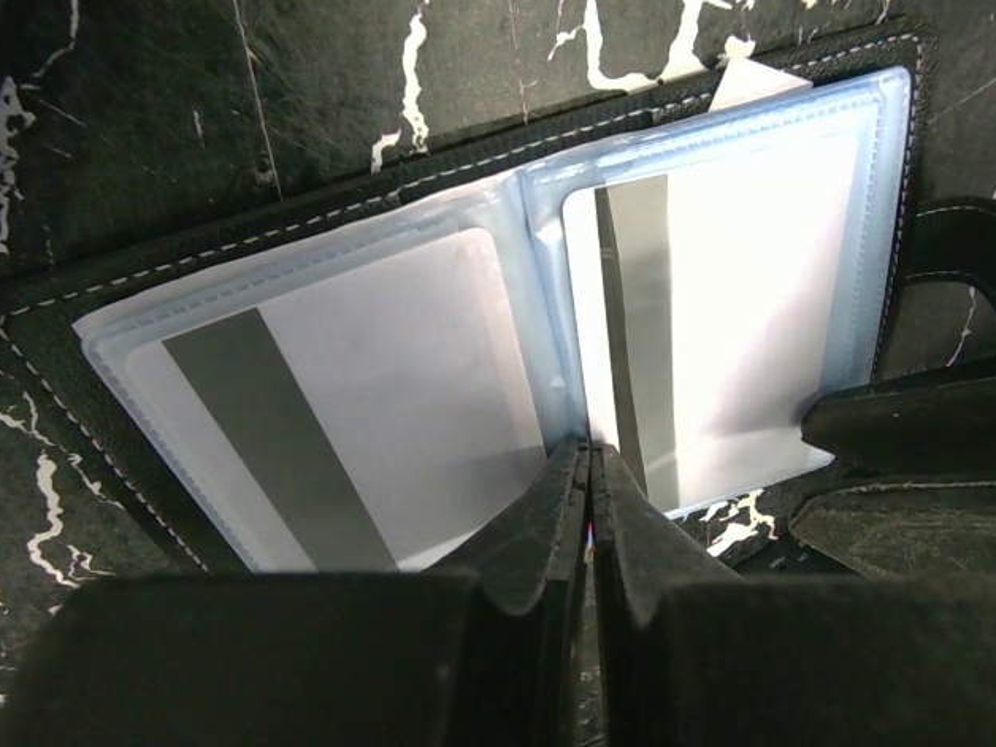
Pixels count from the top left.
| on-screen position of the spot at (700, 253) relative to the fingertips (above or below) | above |
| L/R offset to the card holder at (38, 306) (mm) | 77 left |
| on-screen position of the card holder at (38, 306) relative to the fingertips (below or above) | above |
